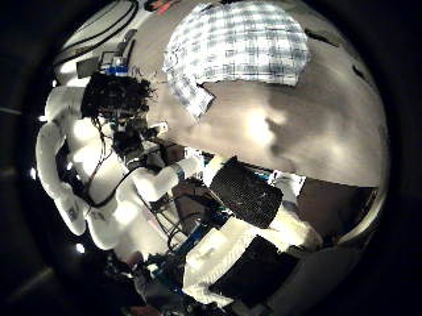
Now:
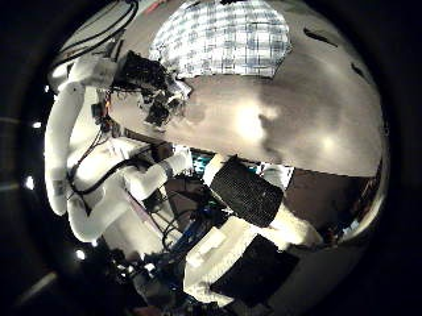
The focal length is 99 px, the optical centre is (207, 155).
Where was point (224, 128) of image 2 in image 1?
[239, 134]
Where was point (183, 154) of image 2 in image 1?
[195, 158]
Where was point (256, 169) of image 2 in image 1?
[268, 176]
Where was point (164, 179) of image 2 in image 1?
[175, 183]
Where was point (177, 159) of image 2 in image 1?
[189, 163]
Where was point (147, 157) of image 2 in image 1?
[156, 158]
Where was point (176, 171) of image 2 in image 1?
[187, 175]
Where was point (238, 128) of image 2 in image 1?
[253, 135]
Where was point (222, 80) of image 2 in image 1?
[238, 87]
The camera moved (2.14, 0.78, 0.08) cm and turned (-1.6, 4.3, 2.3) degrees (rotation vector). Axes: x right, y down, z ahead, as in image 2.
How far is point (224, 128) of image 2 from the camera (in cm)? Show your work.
Same point in image 1: (239, 134)
Lens distortion: small
Corrected for the turn = (239, 134) rotated by (1.6, -4.3, -2.3) degrees = (230, 130)
Disparity in x = 230 − 224 = 6 px, too small to triangulate
Depth ≈ 29.3 cm
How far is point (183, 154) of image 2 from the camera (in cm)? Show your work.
Same point in image 1: (195, 158)
Lens distortion: small
Corrected for the turn = (195, 158) rotated by (1.6, -4.3, -2.3) degrees = (187, 156)
Disparity in x = 187 − 183 = 4 px, too small to triangulate
Depth ≈ 52.8 cm
